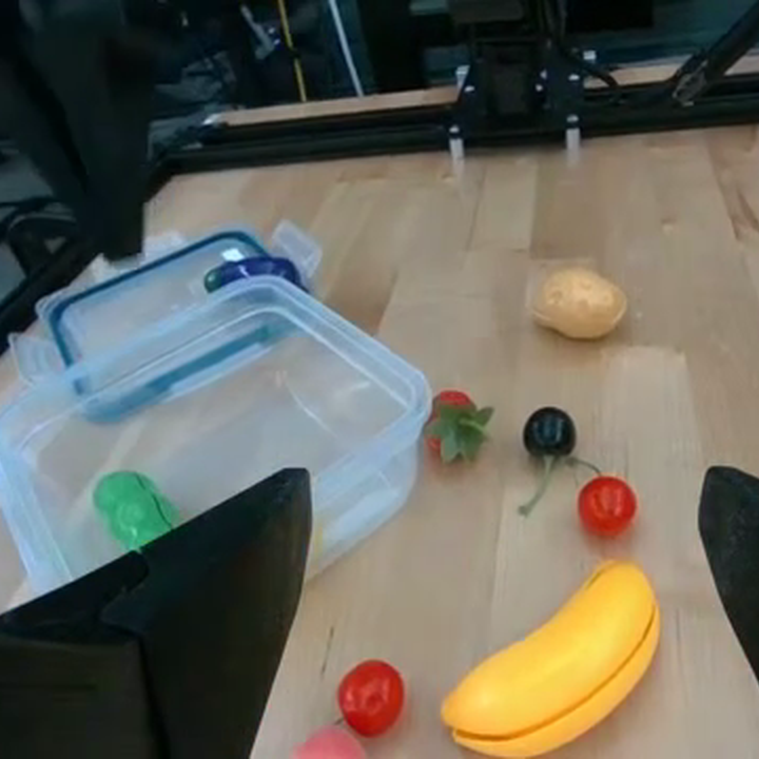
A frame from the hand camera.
Q1. narrower than 1cm, the red cherry tomato located at x=370, y=686?
A1. No.

